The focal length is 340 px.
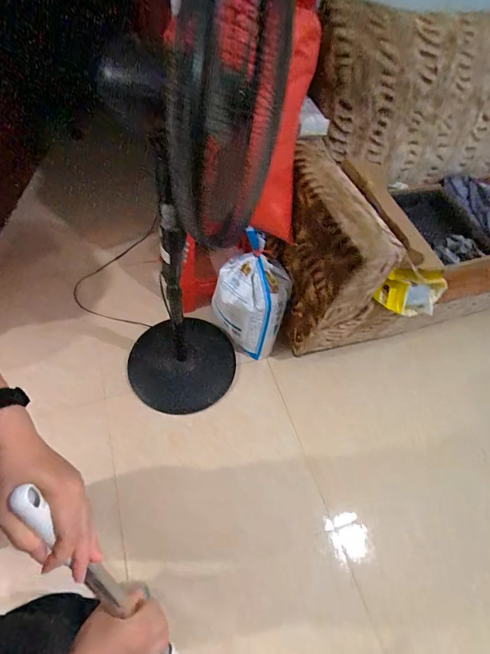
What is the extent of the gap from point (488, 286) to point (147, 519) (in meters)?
1.355

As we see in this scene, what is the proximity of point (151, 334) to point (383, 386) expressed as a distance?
3.110ft

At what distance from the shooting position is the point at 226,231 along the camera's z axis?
112.0 centimetres

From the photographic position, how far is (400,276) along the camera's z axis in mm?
1002

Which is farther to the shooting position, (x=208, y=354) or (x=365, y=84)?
(x=208, y=354)

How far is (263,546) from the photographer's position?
1.008 m

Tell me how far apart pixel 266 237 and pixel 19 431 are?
0.934 metres

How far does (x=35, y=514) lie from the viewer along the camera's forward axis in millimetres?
301

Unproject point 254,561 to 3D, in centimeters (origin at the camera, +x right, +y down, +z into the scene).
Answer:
(2.7, 67.6, 98.2)

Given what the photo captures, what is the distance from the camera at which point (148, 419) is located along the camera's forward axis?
1195 mm

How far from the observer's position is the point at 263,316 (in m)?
1.123

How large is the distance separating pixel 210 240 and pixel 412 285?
66.8 centimetres

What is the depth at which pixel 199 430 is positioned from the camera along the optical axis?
1.173 metres

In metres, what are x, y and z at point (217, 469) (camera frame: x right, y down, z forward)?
(-0.088, 0.460, 1.099)

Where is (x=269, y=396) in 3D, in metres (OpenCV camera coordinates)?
(0.095, 0.264, 1.297)

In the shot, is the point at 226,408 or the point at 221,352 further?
the point at 221,352

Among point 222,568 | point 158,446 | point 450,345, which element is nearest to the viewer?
point 222,568

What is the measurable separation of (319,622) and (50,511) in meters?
0.962

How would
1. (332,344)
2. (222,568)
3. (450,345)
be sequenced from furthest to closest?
1. (450,345)
2. (332,344)
3. (222,568)

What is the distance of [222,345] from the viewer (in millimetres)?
1377

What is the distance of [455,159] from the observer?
1.281 m

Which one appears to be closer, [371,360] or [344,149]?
[344,149]

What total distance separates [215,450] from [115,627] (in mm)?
770
